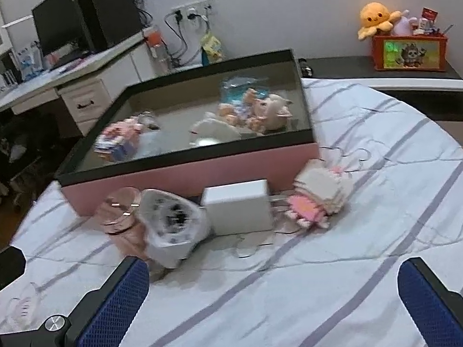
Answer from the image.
Query: To keep the pink-white block toy located at [320, 197] in the shot while discarding one half, left or right, which half goes?
(A) right (B) left
Result: B
Query: Would a depth camera at this viewpoint give the white cube located at [237, 207] a lesser depth reading than the plush octopus located at [377, 20]?
(A) no (B) yes
Result: B
Query: Sorting the shiny pink canister located at [124, 214] and the plush octopus located at [377, 20] by pixel x in descending order, which comes first, the plush octopus located at [377, 20] or the shiny pink canister located at [124, 214]?
(A) the plush octopus (B) the shiny pink canister
Result: A
Query: Reading the picture like a line of English text, which of the plush octopus located at [377, 20] or the shiny pink canister located at [124, 214] would you reach first?
(A) the shiny pink canister (B) the plush octopus
Result: A
